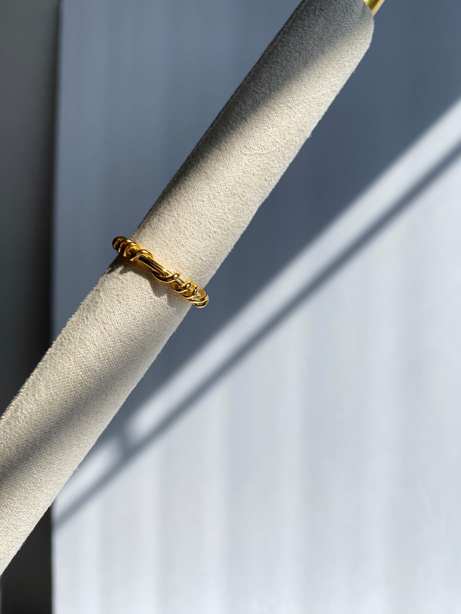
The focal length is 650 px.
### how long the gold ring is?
About 21 millimetres

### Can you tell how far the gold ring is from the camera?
About 121 millimetres

